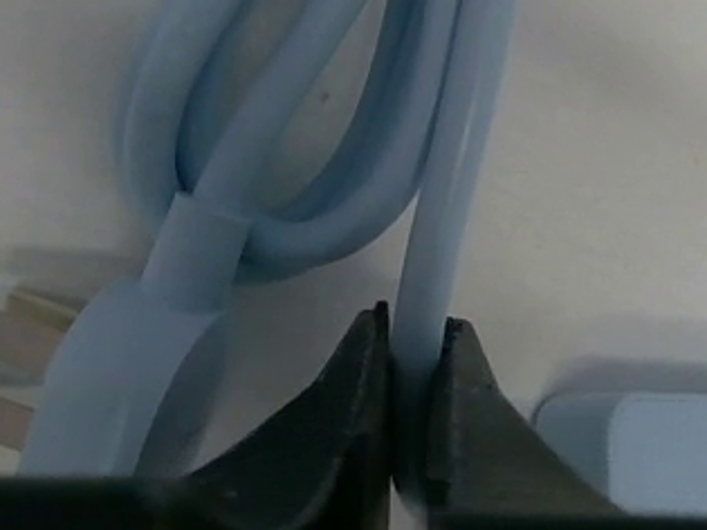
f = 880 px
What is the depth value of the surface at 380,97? 133 millimetres
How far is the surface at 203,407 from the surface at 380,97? 52 millimetres
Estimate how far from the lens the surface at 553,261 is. 168 millimetres
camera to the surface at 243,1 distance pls 124 millimetres
